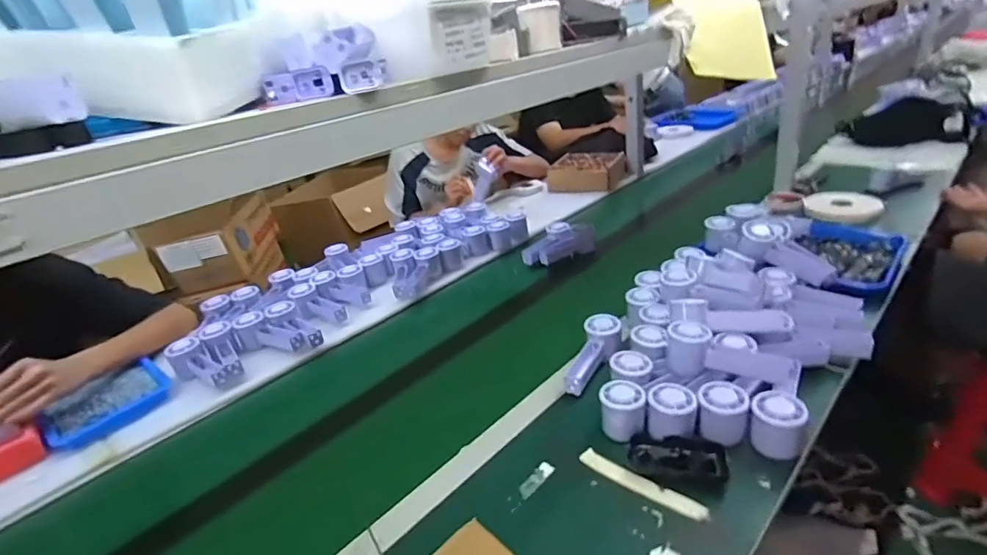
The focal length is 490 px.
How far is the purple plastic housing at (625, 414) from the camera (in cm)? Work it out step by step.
Edges: (622, 380), (622, 442)
Real size ≈ 8.1 cm
Apparent size = 442 − 380 = 62 px
Depth = focal length × real size ÷ apparent size = 490 × 8.1 ÷ 62 = 64.0 cm
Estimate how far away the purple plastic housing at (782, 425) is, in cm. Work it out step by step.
Edges: (778, 390), (778, 460)
Real size ≈ 8.4 cm
Apparent size = 460 − 390 = 70 px
Depth = focal length × real size ÷ apparent size = 490 × 8.4 ÷ 70 = 58.8 cm
